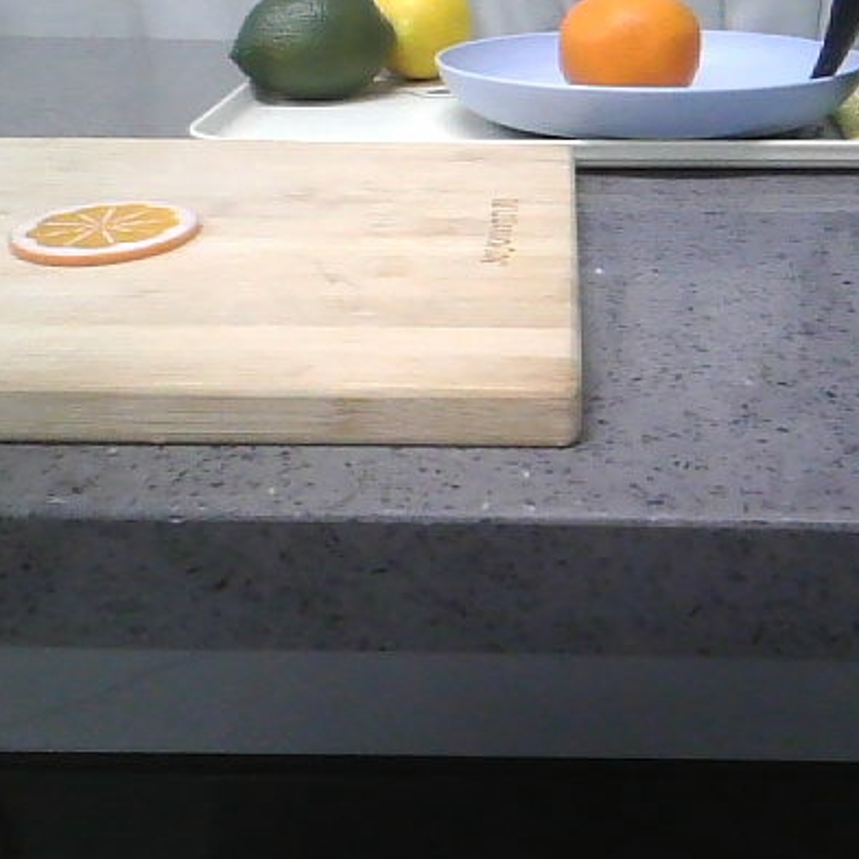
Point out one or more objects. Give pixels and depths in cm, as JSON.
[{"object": "orange mandarin fruit", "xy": [606, 38], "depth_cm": 53.2}, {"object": "green lime", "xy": [307, 40], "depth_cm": 58.6}, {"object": "yellow lemon", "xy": [429, 14], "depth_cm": 64.3}]
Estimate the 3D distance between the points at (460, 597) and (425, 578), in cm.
1.0
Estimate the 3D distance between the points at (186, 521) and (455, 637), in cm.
6.8
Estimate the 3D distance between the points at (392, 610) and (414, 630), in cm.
0.8
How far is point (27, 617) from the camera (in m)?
0.258
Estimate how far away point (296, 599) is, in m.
0.255
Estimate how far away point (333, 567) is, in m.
0.250
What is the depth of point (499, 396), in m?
0.267
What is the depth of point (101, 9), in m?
0.830
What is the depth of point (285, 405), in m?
0.266
